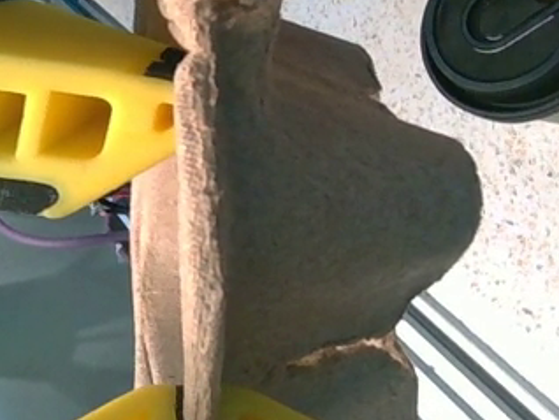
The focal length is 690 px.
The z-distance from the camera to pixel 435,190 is 110 mm.
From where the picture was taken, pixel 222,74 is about 77 mm away.
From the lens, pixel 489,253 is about 431 mm away.
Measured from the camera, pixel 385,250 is 105 mm away.
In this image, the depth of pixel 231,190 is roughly 81 mm.
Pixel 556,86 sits 300 mm from the camera.
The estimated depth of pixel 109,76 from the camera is 99 mm.
